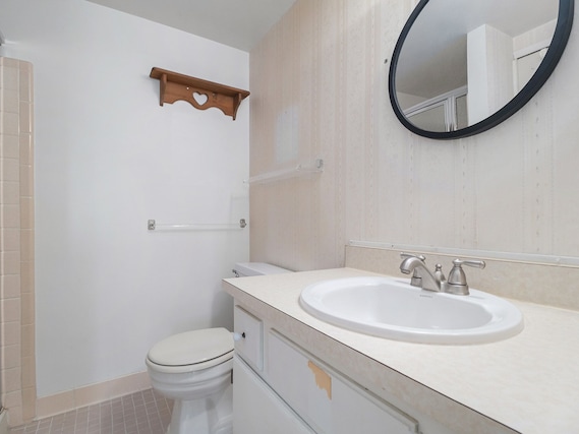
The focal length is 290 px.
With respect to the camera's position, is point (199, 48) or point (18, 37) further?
point (199, 48)

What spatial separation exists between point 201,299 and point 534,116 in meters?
1.88

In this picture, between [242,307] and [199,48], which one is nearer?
[242,307]

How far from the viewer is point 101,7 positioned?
1.66 m

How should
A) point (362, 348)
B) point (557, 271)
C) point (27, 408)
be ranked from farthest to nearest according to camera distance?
point (27, 408) → point (557, 271) → point (362, 348)

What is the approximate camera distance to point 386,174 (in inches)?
44.8

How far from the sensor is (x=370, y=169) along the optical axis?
47.3 inches

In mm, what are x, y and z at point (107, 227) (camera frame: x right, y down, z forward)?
(-1051, 59, 1653)

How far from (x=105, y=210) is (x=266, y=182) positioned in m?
0.97

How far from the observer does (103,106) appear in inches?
65.1

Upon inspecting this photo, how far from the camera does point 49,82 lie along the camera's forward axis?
152 centimetres

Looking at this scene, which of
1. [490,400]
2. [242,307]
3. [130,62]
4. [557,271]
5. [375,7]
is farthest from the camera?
[130,62]

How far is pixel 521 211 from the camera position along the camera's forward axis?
79 cm

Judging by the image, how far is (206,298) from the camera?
1956 mm

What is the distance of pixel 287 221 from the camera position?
5.66ft

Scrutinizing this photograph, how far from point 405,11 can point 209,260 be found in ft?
5.57

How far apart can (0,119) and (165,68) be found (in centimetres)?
90

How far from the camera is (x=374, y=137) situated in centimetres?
119

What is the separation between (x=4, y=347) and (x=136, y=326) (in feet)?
1.91

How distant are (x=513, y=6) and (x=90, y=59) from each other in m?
1.95

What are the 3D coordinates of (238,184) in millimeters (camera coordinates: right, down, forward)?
(-372, -237, 2108)

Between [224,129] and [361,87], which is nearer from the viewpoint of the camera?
[361,87]

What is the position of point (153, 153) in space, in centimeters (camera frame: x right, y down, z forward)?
(-85, -39, 179)
